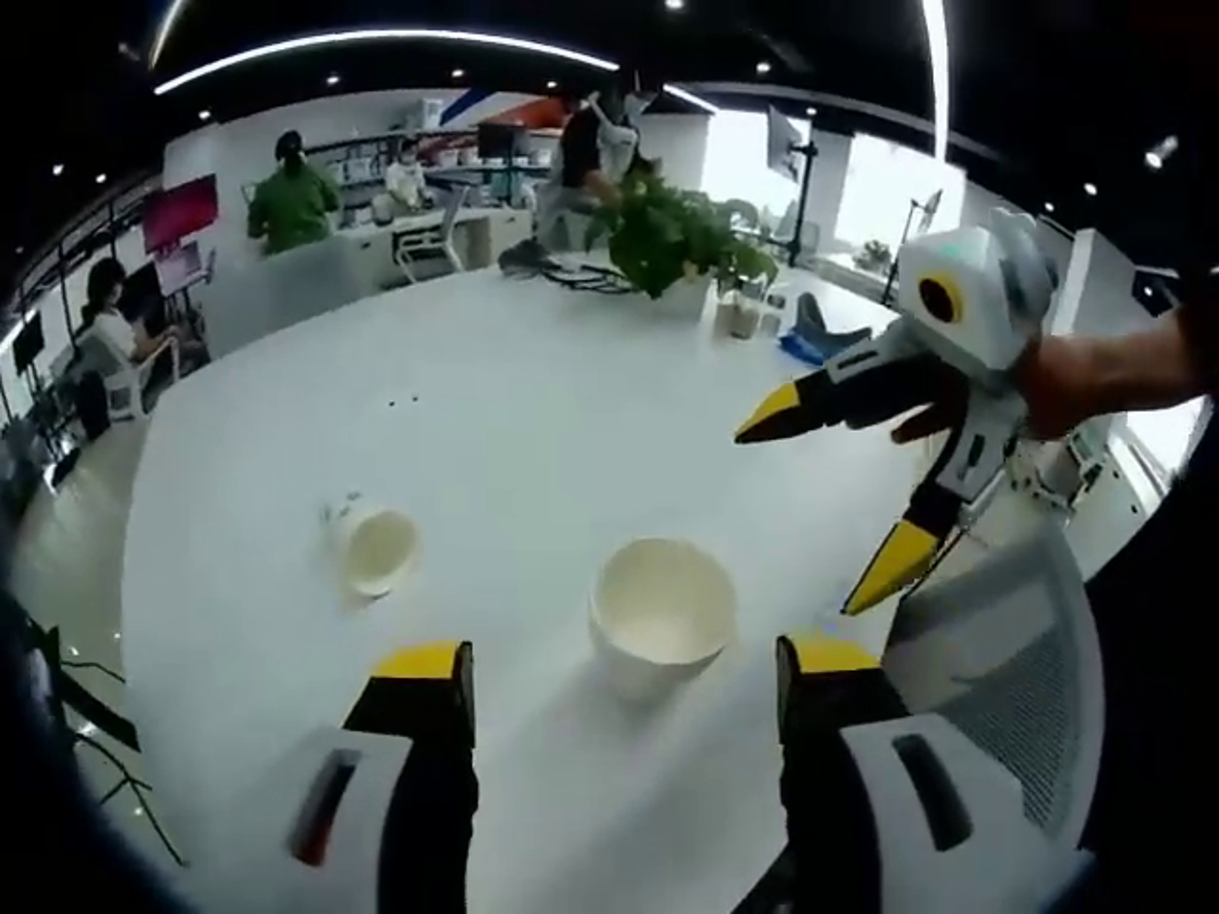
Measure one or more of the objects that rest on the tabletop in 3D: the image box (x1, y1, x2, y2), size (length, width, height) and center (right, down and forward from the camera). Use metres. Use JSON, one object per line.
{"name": "white cup", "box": [326, 493, 417, 598], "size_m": [0.072, 0.061, 0.070], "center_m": [-0.189, 0.065, 0.279]}

